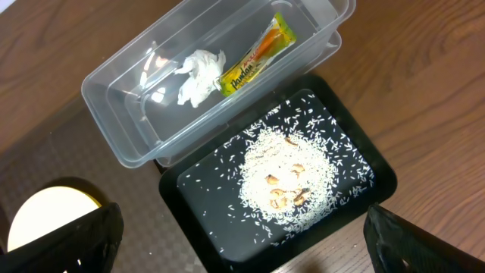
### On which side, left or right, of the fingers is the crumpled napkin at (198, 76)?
left

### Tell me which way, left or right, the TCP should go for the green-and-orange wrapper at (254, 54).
right

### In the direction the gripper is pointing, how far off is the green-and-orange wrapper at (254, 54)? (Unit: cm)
28.9 centimeters

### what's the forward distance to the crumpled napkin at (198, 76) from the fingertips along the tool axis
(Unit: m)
0.286 meters

